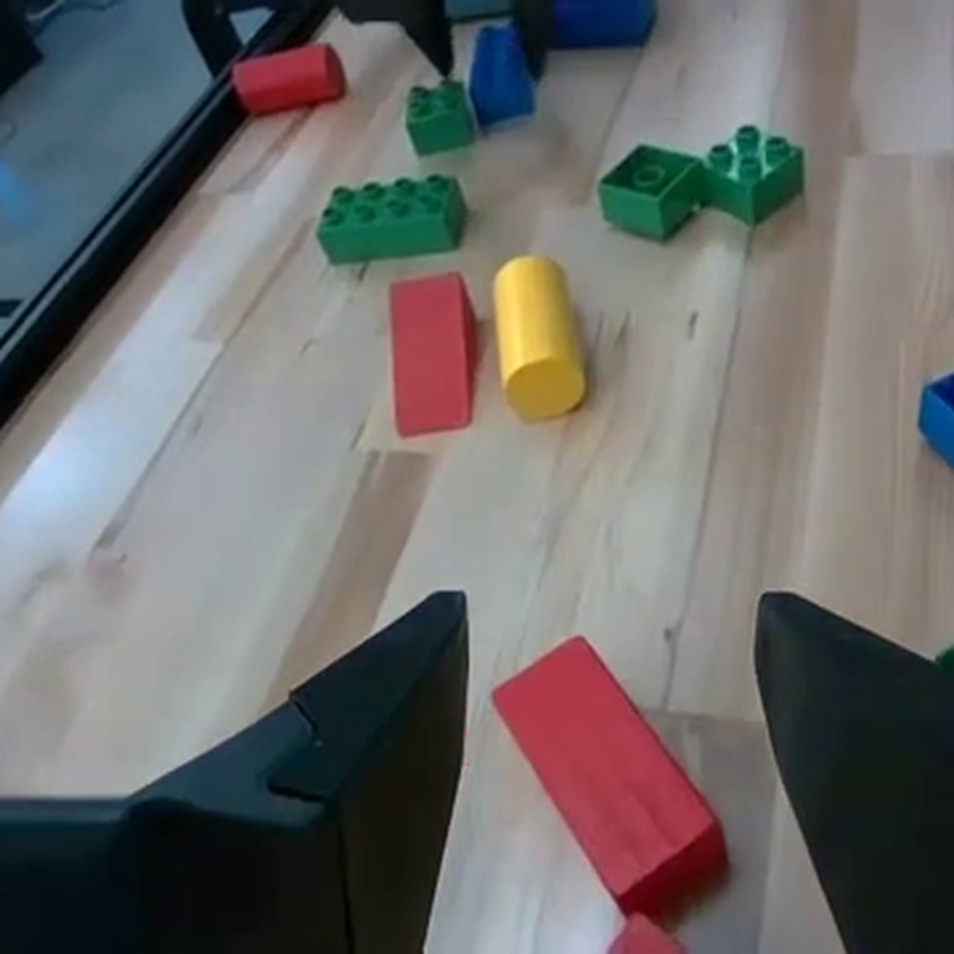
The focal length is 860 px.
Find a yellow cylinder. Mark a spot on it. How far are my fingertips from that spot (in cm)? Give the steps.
Where the fingertips would meet: pixel (620, 635), depth: about 11.0 cm
Yellow cylinder: pixel (533, 335), depth: about 30.7 cm
Forward = object depth - fingertip depth = 30.7 - 11.0 = 19.7 cm
Right of the fingertips: about -1.2 cm
Down from the fingertips: about -7.3 cm
Straight-line distance = sqrt(forward^2 + right^2 + down^2) = sqrt(19.7^2 + (-1.2)^2 + (-7.3)^2) = 21.0 cm
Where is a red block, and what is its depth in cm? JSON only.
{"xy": [608, 769], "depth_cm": 20.5}
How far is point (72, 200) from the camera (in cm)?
251.2
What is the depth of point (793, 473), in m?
0.279
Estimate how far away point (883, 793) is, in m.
0.075
